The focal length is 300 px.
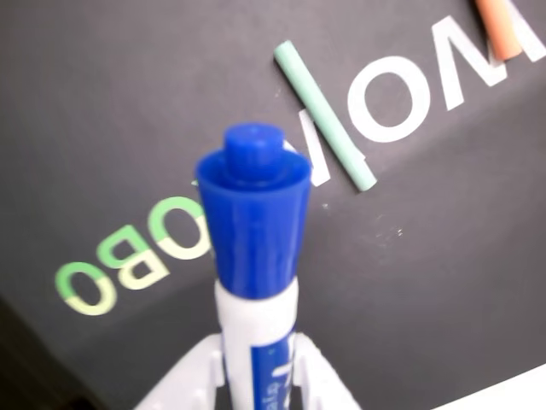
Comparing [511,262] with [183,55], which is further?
[511,262]

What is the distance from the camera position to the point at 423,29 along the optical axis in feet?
0.448

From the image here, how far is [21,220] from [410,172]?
0.234 meters

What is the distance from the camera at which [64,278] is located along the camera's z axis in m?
0.197

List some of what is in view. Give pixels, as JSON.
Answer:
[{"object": "blue marker", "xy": [254, 256]}]

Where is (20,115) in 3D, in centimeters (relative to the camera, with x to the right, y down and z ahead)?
(-14.0, -5.2, 16.3)

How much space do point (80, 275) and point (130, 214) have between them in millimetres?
59

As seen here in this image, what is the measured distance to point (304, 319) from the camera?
192mm

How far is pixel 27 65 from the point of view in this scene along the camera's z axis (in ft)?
0.505

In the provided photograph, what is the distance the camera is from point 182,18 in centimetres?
14.2

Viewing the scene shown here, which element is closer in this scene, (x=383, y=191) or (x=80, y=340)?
(x=383, y=191)

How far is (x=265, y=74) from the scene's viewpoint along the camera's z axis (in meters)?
0.148

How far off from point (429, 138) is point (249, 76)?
0.097 m

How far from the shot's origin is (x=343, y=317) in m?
0.189

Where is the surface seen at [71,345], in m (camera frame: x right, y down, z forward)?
(-0.145, 0.099, 0.214)

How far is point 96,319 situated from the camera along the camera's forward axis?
0.205 meters

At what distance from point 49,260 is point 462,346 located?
272mm

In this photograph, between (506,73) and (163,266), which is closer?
(506,73)
